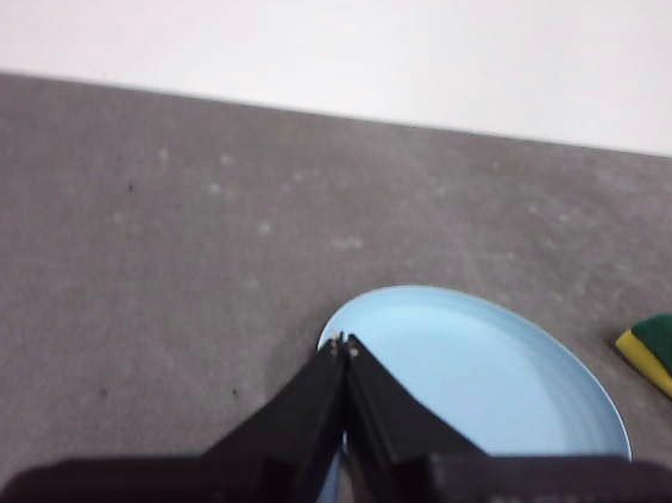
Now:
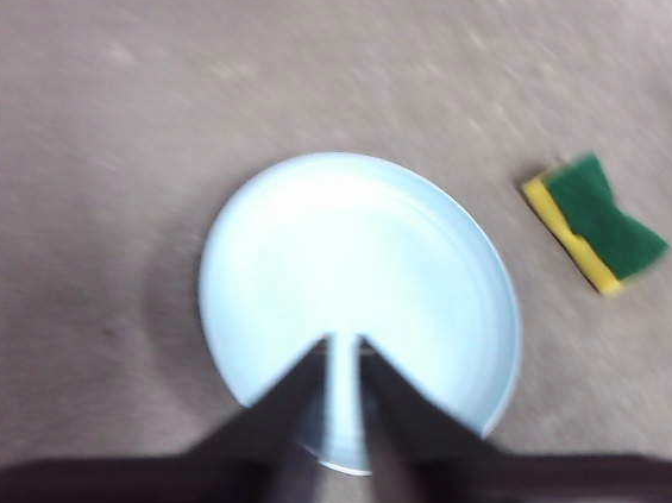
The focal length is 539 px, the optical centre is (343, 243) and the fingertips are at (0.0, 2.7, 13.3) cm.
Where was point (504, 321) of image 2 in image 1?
[614, 443]
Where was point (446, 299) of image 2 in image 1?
[547, 416]
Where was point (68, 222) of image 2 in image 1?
[216, 317]
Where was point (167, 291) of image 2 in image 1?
[285, 373]
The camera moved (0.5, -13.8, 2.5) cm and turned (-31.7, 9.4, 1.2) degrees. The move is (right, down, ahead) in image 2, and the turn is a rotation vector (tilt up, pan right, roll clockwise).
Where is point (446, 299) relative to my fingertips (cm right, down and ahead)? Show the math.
In image 1: (547, 416)
Lens distortion: small
With the camera's turn undone = (547, 416) rotated by (31.7, -9.4, -1.2) degrees = (447, 105)
Disparity in y = 105 - 299 = -194 px
Pixels from centre = 105 - 243 = -138 px
Depth = (focal length × move down - pixels from centre × move ahead) / disparity = (539 × (-13.8) - (-138) × 2.5) / (-194) = (-7438.2 - (-345)) / (-194) = -7093.2 / (-194) = 36.6 cm
Right of the camera = (x - centre x) × depth / focal length = (446 - 343) × 36.6 / 539 = 7.0 cm
Down from the camera = (y - centre y) × depth / focal length = (299 - 243) × 36.6 / 539 = 3.8 cm
From the fingertips = (right, down, depth) - fingertips = (7.0, 3.8, 36.6) - (0.0, 2.7, 13.3) = (7.0, 1.1, 23.3) cm
Would closing now pinch that exact spot? no
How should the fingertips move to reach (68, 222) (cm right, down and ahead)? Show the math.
In image 1: (216, 317)
Lens distortion: small
With the camera's turn undone = (216, 317) rotated by (31.7, -9.4, -1.2) degrees = (99, 3)
Disparity in y = 3 - 222 = -219 px
Pixels from centre = 3 - 243 = -240 px
Depth = (focal length × move down - pixels from centre × move ahead) / disparity = (539 × (-13.8) - (-240) × 2.5) / (-219) = (-7438.2 - (-600)) / (-219) = -6838.2 / (-219) = 31.2 cm
Right of the camera = (x - centre x) × depth / focal length = (68 - 343) × 31.2 / 539 = -15.9 cm
Down from the camera = (y - centre y) × depth / focal length = (222 - 243) × 31.2 / 539 = -1.2 cm
From the fingertips = (right, down, depth) - fingertips = (-15.9, -1.2, 31.2) - (0.0, 2.7, 13.3) = (-15.9, -3.9, 17.9) cm
Would closing now pinch that exact spot? no
